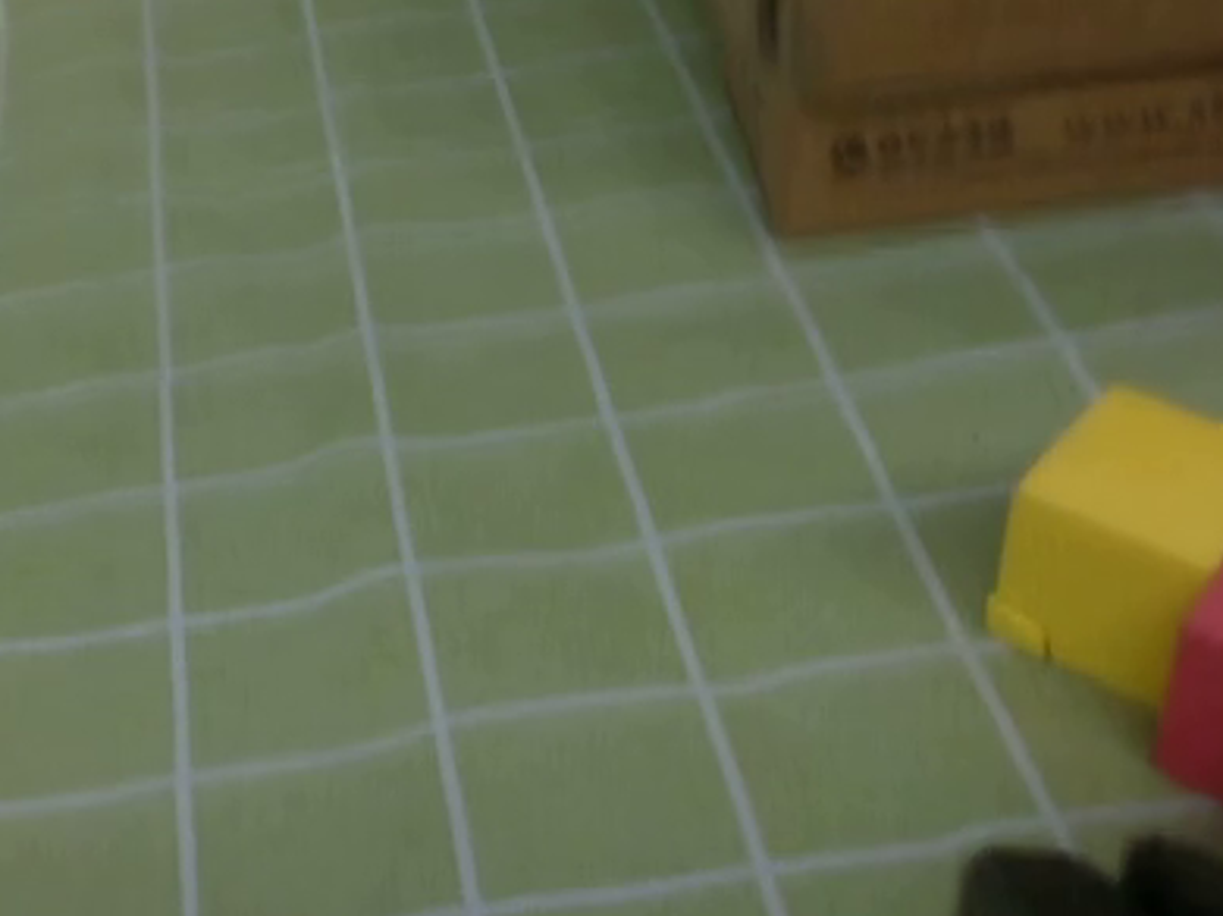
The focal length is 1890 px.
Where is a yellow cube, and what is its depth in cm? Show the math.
Location: (1143, 497)
Edges: (1068, 662), (1191, 415)
Size in the image = sqrt((1191 - 1068)**2 + (662 - 415)**2) = 276 px
Actual size ~ 4.8 cm
Depth = focal length * actual size / size in the image = 1890 * 4.8 / 276 = 32.9 cm
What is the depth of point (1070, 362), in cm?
40.7
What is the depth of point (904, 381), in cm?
41.0
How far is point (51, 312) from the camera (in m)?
0.473
